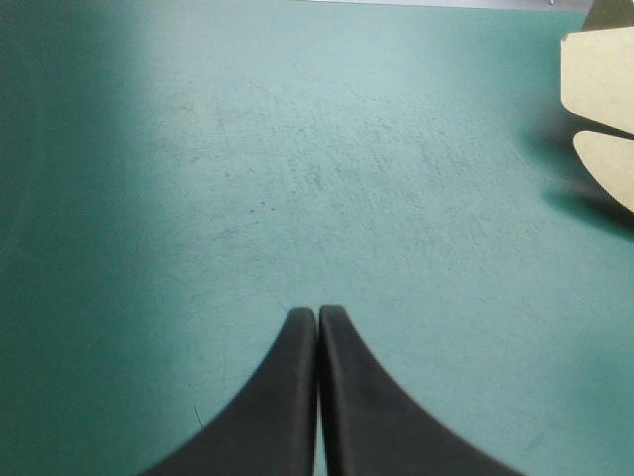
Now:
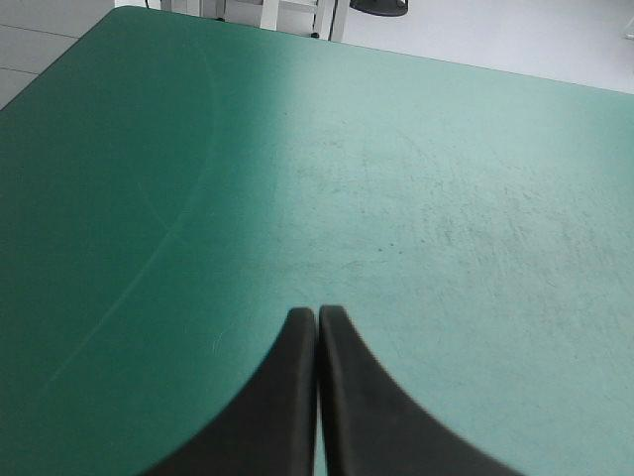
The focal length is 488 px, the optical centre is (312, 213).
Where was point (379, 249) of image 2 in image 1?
[251, 210]
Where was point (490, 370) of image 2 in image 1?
[376, 303]
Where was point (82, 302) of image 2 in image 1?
out of view
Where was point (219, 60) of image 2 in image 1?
[32, 35]
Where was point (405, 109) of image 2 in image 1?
[254, 58]
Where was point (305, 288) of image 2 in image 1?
[178, 270]
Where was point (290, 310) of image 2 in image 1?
[165, 299]
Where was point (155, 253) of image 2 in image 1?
out of view
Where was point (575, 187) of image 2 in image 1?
[427, 108]
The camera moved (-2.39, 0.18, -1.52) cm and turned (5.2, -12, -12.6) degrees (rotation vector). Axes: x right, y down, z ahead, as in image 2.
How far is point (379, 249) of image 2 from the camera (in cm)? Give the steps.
In image 1: (251, 210)
Lens distortion: small
Corrected for the turn = (251, 210) rotated by (-5.2, 12, 12.6) degrees = (350, 252)
Disparity in x = 350 − 379 = -29 px
Pixels from centre = 350 − 312 = 38 px
Depth = (focal length × move right − pixels from centre × move ahead) ÷ disparity = (488 × (-2.39) − 38 × (-1.52)) ÷ (-29) = (-1166.32 − (-57.76)) ÷ (-29) = -1108.56 ÷ (-29) = 38.2 cm
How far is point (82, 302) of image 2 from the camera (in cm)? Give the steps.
In image 1: out of view, so can't triangulate
Depth ≈ 30.1 cm
